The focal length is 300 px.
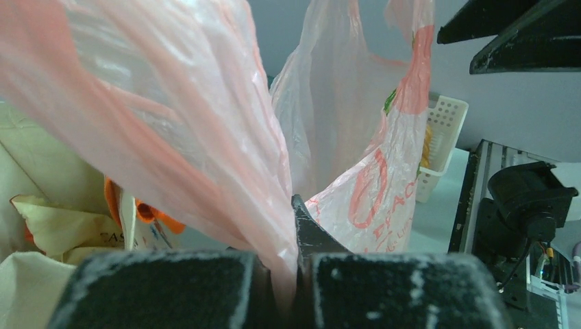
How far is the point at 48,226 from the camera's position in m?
0.302

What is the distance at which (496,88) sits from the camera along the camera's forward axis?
0.621m

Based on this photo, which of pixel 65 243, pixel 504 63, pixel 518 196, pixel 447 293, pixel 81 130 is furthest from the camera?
pixel 518 196

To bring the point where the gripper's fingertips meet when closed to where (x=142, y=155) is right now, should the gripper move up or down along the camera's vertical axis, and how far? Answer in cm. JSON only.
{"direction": "up", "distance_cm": 2.1}

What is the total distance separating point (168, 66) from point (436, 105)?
73.4 centimetres

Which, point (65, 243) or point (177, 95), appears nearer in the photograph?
point (177, 95)

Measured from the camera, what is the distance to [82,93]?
0.201ft

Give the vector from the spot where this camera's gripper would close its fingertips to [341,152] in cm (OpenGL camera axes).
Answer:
(4.6, 3.0, -11.9)

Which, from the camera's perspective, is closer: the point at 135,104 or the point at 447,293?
the point at 447,293

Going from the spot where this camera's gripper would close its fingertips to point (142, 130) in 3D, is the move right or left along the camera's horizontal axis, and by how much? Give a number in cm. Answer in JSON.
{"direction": "left", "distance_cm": 3.3}

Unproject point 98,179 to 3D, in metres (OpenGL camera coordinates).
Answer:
(-0.264, -0.020, -0.398)

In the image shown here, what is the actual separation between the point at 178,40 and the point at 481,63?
0.254 m

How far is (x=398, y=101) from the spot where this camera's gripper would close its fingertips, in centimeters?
15.5

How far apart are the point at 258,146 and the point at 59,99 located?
1.81 inches

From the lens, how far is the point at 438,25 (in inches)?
24.21

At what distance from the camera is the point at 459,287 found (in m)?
0.032

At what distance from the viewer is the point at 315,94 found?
26.3 cm

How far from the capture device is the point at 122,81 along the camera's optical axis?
6.4 centimetres

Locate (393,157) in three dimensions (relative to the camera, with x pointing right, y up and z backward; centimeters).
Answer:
(8.8, 0.6, -25.6)

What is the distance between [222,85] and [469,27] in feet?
1.070

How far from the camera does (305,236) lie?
0.299 ft

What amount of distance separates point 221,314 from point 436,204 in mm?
585

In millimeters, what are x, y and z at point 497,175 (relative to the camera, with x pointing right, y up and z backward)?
(288, -15, -411)

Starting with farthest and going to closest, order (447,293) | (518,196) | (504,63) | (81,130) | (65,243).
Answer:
1. (518,196)
2. (65,243)
3. (504,63)
4. (81,130)
5. (447,293)

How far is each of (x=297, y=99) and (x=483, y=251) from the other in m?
0.401

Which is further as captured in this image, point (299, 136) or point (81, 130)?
point (299, 136)

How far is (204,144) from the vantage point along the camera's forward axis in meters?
0.074
